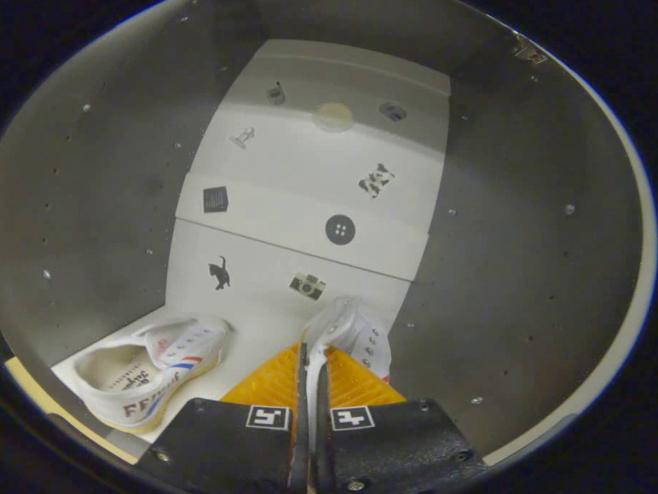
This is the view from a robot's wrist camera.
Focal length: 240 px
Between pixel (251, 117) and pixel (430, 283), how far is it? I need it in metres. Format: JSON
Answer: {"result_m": 0.341}
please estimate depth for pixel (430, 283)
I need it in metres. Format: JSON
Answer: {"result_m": 0.250}
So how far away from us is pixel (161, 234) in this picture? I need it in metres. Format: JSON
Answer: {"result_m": 0.259}
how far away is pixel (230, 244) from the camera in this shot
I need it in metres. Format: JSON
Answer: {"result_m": 0.289}
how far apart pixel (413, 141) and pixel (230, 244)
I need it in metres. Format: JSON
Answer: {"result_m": 0.302}
